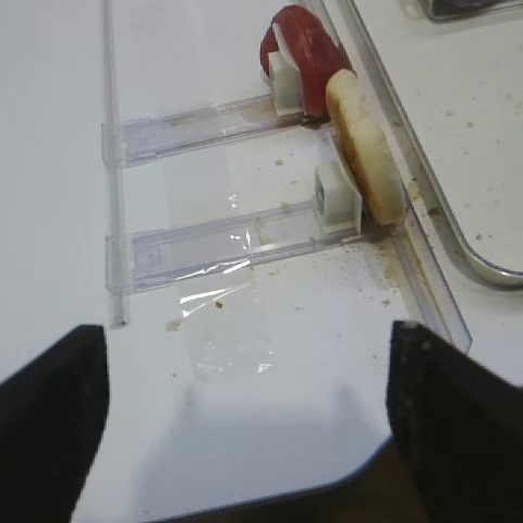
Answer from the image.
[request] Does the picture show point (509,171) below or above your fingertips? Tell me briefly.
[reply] In the picture, point (509,171) is above the fingertips.
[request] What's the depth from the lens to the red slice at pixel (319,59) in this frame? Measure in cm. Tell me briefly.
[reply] Around 33.0 cm.
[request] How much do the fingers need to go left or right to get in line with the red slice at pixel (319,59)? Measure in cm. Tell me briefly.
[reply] Best guess: 4.8 cm right.
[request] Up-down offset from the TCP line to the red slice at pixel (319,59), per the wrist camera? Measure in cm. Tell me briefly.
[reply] Looks like 5.1 cm up.
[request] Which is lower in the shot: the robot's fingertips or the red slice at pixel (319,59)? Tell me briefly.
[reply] The robot's fingertips are lower in the shot.
